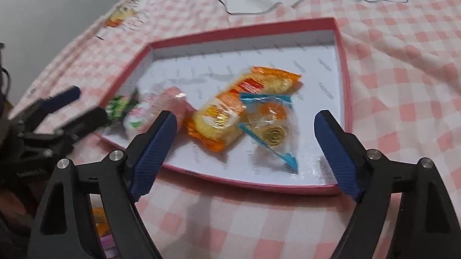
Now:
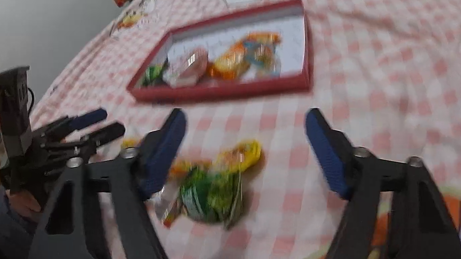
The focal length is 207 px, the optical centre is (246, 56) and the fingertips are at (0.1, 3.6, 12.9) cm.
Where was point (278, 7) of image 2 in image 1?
[297, 28]
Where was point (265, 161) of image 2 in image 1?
out of view
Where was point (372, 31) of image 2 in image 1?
[429, 81]
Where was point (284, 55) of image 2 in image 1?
[304, 111]
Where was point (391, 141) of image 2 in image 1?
out of view
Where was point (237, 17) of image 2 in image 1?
[238, 36]
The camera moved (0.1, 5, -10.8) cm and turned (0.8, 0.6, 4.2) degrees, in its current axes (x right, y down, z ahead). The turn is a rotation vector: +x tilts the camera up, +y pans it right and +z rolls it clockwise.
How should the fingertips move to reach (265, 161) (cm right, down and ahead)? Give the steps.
Same point in image 1: out of view, so can't triangulate
Depth: about 15.8 cm
Right of the camera: about 1.6 cm
Down from the camera: about 8.9 cm
From the fingertips = (right, down, depth) - fingertips = (1.6, 8.9, 15.8) - (0.1, 3.6, 12.9) = (1.5, 5.3, 2.9) cm
Would closing now pinch that exact spot? no
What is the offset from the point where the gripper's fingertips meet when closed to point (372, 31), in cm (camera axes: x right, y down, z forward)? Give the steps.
Same point in image 1: (429, 81)
Lens distortion: too large to triangulate
Depth: about 25.0 cm
Right of the camera: about 17.6 cm
Down from the camera: about -3.6 cm
From the fingertips = (right, down, depth) - fingertips = (17.6, -3.6, 25.0) - (0.1, 3.6, 12.9) = (17.5, -7.2, 12.1) cm
Would closing now pinch that exact spot? no
